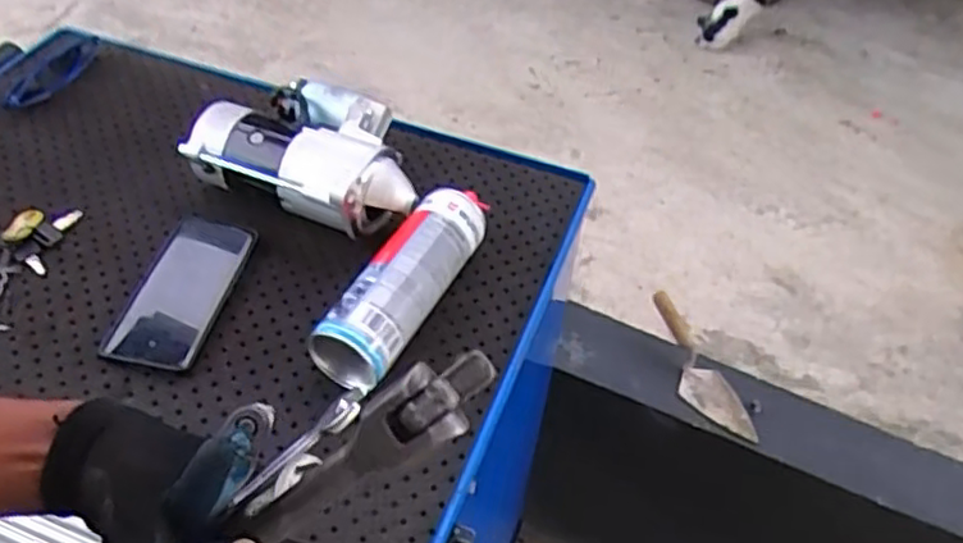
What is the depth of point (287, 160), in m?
0.736
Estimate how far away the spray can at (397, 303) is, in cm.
69.3
